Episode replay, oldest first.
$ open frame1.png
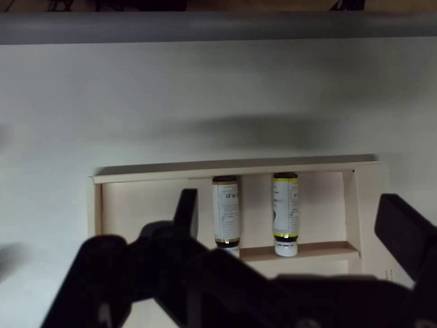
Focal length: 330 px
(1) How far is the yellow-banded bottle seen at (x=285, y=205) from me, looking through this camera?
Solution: Looks like 32 cm.
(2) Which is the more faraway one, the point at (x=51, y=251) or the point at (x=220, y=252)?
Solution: It's the point at (x=51, y=251).
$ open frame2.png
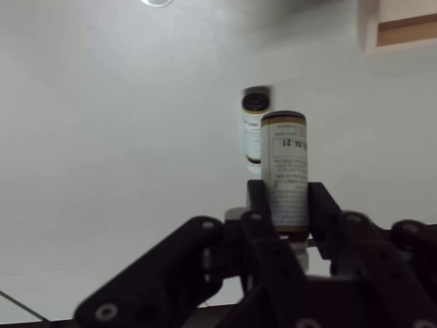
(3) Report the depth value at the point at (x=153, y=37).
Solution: The depth is 26 cm.
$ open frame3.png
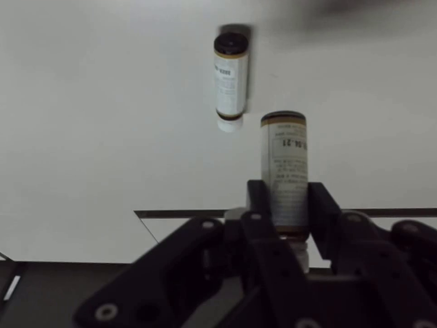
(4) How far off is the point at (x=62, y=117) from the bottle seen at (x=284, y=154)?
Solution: roughly 25 cm
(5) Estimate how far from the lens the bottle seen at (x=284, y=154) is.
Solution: Roughly 16 cm from the viewpoint.
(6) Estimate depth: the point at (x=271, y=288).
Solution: The depth is 8 cm.
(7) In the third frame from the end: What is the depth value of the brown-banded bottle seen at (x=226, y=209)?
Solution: Maybe 31 cm.
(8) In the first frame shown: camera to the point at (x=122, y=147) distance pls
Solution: That's 32 cm.
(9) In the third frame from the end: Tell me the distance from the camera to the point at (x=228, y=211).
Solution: The camera is 31 cm from the point at (x=228, y=211).
